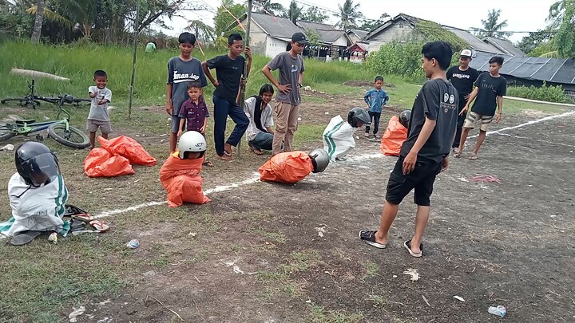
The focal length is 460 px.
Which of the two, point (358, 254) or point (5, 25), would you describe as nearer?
point (358, 254)

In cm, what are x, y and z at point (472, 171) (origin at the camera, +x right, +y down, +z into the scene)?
(301, 16, 755)

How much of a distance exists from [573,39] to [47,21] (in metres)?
27.9

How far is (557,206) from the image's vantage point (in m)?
6.00

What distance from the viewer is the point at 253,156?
7281 mm

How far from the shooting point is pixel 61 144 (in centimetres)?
676

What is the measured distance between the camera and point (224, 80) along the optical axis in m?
6.50

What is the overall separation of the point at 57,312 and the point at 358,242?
254 centimetres

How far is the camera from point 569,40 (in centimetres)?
2673

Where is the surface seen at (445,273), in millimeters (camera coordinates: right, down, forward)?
(1305, 932, 3838)

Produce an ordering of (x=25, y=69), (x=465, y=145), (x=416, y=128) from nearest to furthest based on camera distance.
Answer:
(x=416, y=128)
(x=465, y=145)
(x=25, y=69)

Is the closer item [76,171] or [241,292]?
[241,292]

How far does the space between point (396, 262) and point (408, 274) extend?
20 cm

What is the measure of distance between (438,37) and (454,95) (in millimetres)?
34044

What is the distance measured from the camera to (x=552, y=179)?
7.47 m

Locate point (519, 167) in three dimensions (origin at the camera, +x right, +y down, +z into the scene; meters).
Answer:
(4.07, 0.10, 8.13)

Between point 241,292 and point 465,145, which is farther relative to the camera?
point 465,145

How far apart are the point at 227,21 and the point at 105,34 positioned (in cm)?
961

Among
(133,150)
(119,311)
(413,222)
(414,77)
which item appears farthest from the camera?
(414,77)

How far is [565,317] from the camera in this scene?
10.9ft

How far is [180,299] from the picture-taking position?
10.1ft

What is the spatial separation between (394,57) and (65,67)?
23.2 m

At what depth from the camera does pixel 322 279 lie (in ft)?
11.6
